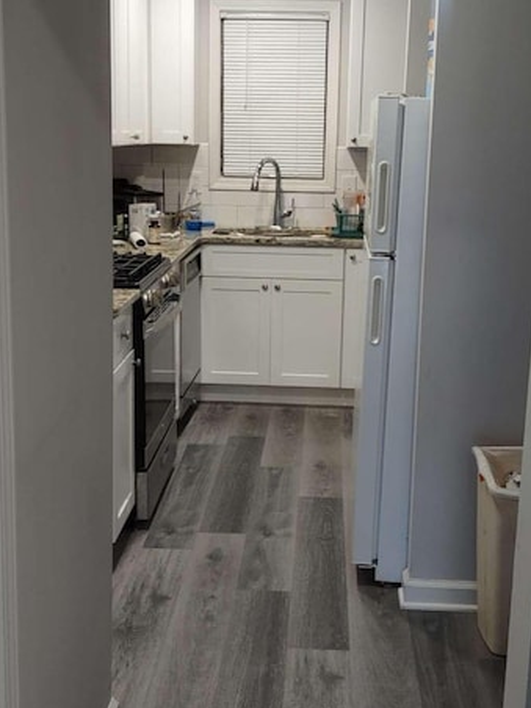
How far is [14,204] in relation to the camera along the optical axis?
1451 millimetres

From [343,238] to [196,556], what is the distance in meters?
2.24

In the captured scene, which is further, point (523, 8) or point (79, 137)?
point (523, 8)

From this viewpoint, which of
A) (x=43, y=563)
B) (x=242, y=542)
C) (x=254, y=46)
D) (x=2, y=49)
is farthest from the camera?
(x=254, y=46)

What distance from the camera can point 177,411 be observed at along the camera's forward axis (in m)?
4.35

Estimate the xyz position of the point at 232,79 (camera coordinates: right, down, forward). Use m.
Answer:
(-0.19, -1.62, 5.38)

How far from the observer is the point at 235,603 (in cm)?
303

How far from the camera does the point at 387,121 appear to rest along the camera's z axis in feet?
9.38

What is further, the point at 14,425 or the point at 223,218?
the point at 223,218

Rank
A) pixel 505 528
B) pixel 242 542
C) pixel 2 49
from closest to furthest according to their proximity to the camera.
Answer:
pixel 2 49
pixel 505 528
pixel 242 542

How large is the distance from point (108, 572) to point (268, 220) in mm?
3527

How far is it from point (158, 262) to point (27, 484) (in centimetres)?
229

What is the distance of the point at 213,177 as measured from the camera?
5.50 meters

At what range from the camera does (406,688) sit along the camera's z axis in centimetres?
259

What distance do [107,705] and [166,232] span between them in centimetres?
343

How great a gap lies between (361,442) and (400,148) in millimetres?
985

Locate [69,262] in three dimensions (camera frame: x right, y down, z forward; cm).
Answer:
(-38, -18, 180)

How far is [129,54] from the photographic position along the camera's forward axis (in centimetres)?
457

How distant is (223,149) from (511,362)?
3055 mm

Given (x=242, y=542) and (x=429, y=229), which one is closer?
(x=429, y=229)

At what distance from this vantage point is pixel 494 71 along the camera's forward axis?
2.71 meters

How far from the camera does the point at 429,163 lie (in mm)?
2773

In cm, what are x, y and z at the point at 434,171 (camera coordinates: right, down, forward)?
(51, -56, 277)
